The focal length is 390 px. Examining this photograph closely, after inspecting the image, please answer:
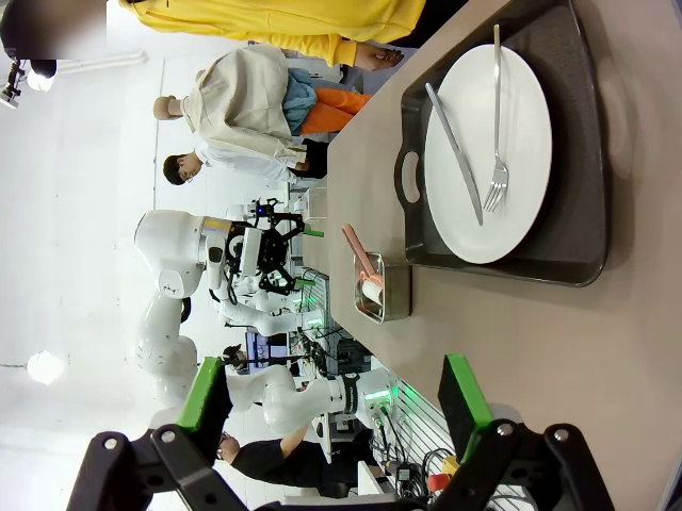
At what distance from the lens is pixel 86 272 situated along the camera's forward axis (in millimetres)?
3230

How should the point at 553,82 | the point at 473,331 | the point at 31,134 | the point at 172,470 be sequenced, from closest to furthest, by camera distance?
the point at 172,470, the point at 553,82, the point at 473,331, the point at 31,134

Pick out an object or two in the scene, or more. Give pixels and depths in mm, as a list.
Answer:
- plate (490, 148): 410 mm

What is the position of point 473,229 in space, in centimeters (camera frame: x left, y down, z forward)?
(-16.1, -3.9, 45.3)

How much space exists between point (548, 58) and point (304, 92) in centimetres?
189.3

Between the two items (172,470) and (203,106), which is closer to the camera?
(172,470)

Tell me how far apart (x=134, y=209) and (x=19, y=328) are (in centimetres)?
188.1

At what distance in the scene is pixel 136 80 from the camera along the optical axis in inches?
127.66

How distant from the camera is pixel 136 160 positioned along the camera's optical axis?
3314mm

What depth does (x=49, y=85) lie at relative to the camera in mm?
2853

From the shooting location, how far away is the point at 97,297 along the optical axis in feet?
10.754

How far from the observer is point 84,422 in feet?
10.567

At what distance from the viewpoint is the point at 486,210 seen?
0.429 metres

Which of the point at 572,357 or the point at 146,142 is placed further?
the point at 146,142

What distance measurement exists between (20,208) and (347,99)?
3.462 metres

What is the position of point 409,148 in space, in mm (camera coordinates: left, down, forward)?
(-112, -186, 612)

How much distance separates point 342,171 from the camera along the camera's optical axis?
111.0 centimetres

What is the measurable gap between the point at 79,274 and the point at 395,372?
3661 millimetres
